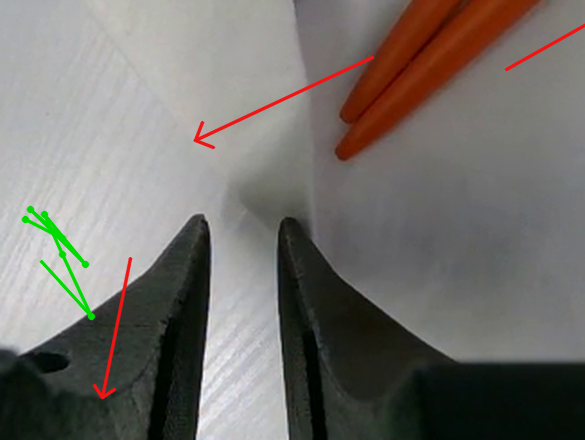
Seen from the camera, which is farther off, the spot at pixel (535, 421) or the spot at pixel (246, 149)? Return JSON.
{"estimate": "spot at pixel (246, 149)"}
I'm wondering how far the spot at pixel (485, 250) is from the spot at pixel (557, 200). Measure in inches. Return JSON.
{"estimate_in": 0.7}
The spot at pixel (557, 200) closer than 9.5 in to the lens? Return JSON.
{"estimate": true}
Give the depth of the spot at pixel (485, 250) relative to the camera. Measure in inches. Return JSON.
{"estimate_in": 5.4}
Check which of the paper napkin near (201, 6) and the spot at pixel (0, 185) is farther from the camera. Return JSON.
{"estimate": "spot at pixel (0, 185)"}
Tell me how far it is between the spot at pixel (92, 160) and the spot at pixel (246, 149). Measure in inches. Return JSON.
{"estimate_in": 1.7}
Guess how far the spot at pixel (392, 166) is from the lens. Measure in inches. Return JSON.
{"estimate_in": 5.4}
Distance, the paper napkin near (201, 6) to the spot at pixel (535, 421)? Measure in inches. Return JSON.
{"estimate_in": 4.8}
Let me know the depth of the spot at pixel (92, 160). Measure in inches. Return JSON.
{"estimate_in": 6.6}
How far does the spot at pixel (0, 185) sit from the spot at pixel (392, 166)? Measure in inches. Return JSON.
{"estimate_in": 4.2}
